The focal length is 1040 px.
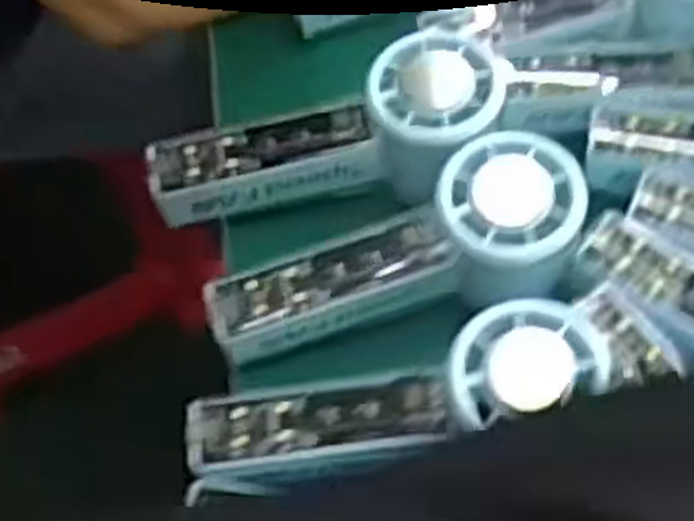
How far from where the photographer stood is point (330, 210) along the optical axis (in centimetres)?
47.6

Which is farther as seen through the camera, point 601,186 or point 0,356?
point 0,356

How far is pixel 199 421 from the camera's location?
0.379m

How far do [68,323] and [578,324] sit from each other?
88.1 centimetres

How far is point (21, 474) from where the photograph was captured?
1134 mm

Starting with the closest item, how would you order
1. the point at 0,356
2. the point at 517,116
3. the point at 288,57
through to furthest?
the point at 517,116 < the point at 288,57 < the point at 0,356

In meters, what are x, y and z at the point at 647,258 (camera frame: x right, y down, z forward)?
(0.120, -0.001, 0.409)

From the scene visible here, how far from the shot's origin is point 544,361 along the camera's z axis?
1.168 ft

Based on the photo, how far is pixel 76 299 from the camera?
115.9cm

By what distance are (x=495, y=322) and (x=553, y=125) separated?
128 millimetres

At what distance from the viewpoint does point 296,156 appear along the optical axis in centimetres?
43.5

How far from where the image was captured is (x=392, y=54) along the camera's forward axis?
43.3cm

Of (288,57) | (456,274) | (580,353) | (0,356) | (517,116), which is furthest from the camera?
(0,356)

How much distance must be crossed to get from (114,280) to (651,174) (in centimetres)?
83.7

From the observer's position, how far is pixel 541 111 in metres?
0.458

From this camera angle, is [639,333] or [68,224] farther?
[68,224]

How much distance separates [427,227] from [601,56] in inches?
4.87

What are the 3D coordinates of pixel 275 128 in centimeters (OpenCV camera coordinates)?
(-3.0, -5.6, 44.4)

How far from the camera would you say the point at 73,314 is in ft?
3.810

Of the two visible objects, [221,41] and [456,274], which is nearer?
[456,274]

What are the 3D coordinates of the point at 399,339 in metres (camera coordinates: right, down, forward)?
(0.022, 0.034, 0.441)

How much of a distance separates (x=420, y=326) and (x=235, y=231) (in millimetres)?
93

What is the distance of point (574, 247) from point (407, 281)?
69 mm
